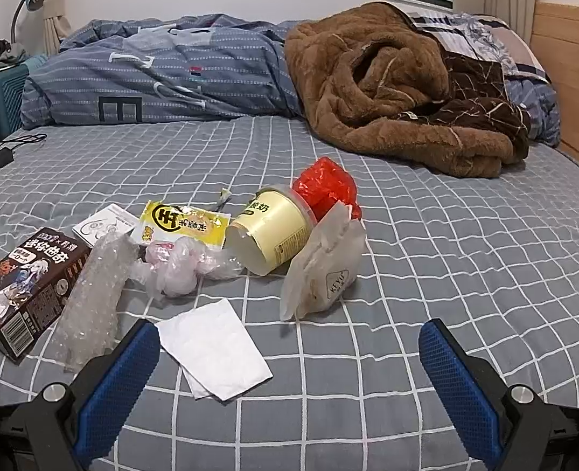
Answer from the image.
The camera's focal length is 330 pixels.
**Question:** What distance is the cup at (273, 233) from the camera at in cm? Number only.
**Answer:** 32.5

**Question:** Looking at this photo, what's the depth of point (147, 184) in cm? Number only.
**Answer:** 52.6

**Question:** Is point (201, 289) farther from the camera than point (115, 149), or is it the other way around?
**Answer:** point (115, 149)

